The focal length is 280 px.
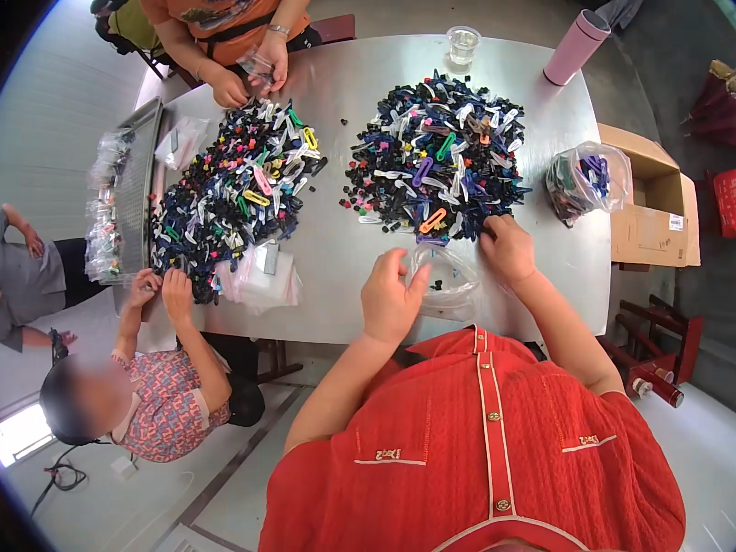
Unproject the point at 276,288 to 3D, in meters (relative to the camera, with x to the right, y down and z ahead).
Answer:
(-0.183, 0.024, 0.546)

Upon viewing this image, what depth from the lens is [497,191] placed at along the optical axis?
455mm

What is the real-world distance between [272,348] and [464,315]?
3.245 ft

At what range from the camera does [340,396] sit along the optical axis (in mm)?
353

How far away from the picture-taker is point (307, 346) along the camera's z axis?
149.2cm

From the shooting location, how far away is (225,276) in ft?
1.91

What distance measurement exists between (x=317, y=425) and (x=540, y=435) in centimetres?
28.4

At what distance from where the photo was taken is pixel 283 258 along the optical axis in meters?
0.55

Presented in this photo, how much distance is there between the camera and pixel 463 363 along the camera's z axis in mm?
301

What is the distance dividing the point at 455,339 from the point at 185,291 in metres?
0.57

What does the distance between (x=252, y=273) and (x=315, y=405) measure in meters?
0.31

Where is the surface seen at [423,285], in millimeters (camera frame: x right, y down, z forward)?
(76, 12, 380)

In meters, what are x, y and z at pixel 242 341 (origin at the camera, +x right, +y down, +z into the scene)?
(-0.435, 0.220, 0.884)

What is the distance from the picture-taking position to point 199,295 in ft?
1.98

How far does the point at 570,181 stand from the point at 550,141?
0.18 metres

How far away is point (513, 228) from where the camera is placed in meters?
0.39

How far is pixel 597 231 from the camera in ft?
1.39
